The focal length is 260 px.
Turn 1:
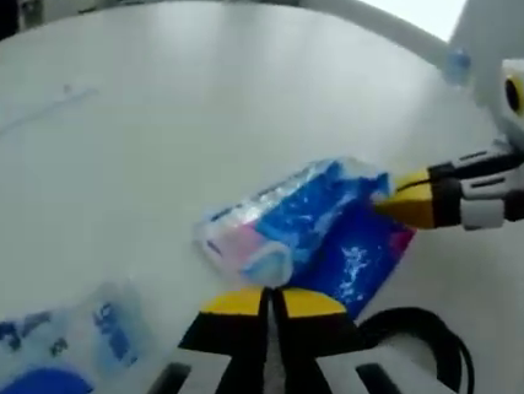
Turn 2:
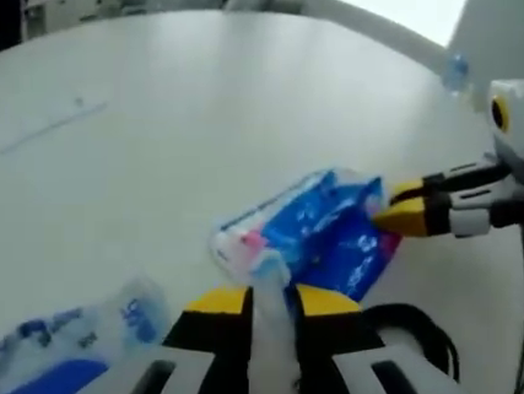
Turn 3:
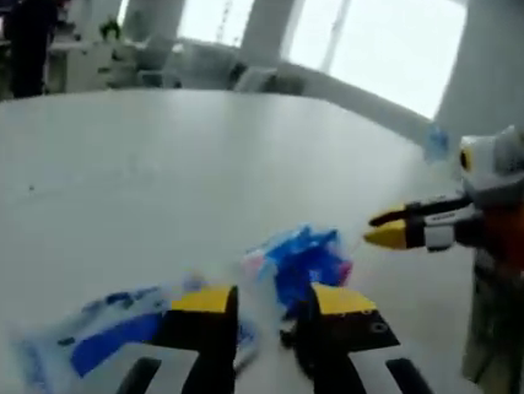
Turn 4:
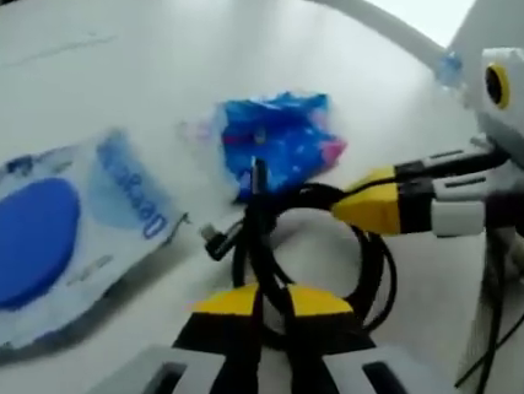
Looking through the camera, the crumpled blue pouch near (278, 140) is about 221 mm away.
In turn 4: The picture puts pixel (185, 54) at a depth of 303 mm.
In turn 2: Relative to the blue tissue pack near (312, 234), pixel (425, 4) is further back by 1112 mm.
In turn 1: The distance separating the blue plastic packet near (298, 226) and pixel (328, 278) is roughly 35 mm.
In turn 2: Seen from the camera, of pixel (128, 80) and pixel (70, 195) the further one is pixel (128, 80).
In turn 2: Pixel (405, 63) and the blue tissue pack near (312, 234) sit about 1282 mm from each other.
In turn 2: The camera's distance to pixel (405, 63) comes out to 1015 mm.
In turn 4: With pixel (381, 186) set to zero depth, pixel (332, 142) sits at 91 mm.
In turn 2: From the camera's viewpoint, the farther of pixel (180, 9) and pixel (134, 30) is pixel (180, 9).
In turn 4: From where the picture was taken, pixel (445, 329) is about 162 mm away.
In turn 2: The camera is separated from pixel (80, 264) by 144 mm.
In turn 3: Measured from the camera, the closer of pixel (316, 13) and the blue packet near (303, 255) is the blue packet near (303, 255).
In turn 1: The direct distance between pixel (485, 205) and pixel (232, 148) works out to 200 mm.
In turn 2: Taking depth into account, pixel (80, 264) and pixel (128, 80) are 290 mm apart.
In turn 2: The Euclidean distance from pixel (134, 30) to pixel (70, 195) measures 586 mm.
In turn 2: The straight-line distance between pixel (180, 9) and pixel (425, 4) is 2049 mm.
